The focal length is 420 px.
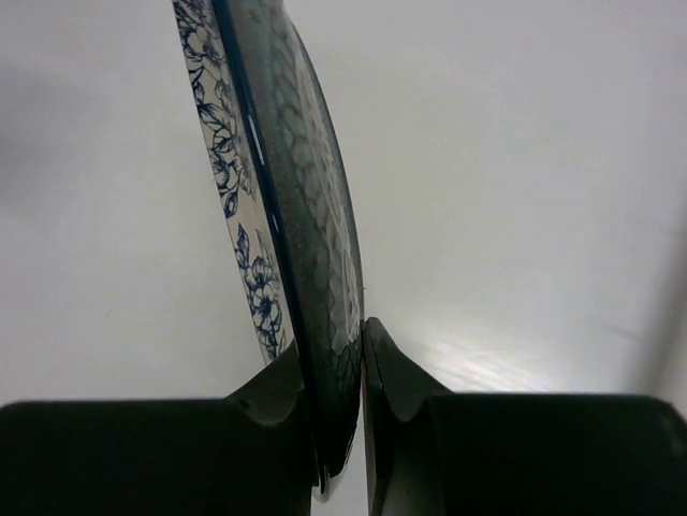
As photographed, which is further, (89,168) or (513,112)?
(89,168)

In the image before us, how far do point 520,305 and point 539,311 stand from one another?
15 millimetres

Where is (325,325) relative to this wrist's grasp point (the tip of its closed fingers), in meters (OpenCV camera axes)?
(-0.003, -0.008, -0.055)

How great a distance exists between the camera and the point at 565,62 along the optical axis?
38.1cm

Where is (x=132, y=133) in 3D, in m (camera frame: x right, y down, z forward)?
(-0.221, -0.131, 0.423)

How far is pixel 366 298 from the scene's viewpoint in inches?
14.03

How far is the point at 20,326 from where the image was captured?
0.391 metres

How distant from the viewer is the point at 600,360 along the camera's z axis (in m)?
0.322

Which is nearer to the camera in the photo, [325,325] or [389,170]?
[325,325]

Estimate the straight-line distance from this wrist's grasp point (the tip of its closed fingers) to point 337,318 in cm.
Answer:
4.8

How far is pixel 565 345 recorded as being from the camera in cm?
32.8

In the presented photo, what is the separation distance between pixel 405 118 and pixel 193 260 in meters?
0.233

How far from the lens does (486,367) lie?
0.332 m

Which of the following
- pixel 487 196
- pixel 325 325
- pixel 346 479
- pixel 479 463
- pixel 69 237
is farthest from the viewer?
pixel 69 237

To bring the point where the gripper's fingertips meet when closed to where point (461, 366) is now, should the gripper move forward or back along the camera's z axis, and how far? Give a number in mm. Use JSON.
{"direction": "forward", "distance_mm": 186}

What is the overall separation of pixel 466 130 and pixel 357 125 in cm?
9.9

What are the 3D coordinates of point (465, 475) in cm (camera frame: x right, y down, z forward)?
(0.9, 1.7, 3.3)

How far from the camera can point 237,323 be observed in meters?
0.366

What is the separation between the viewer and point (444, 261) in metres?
0.355

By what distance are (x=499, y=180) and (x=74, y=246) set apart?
40.1cm

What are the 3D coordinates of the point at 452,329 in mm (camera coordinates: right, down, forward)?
(82, 53, 342)

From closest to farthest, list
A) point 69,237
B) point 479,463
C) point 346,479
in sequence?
point 479,463
point 346,479
point 69,237

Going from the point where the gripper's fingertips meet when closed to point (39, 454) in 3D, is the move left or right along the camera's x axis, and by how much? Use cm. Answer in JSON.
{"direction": "left", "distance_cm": 2.1}

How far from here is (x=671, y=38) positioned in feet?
1.224

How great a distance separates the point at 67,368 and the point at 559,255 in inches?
17.28
